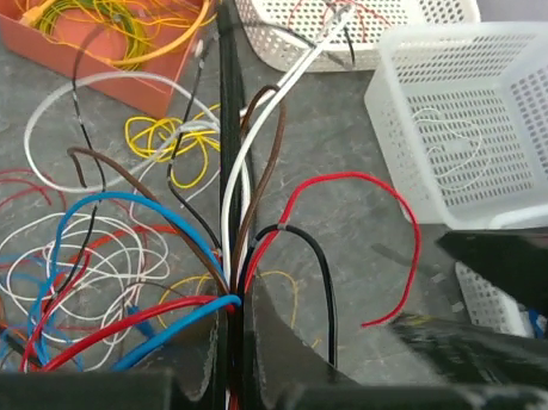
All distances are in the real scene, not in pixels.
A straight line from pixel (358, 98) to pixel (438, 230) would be 214 mm long.
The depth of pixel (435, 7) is 750 mm.
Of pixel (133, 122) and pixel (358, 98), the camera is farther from pixel (358, 98).
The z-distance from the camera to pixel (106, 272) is 466 mm.
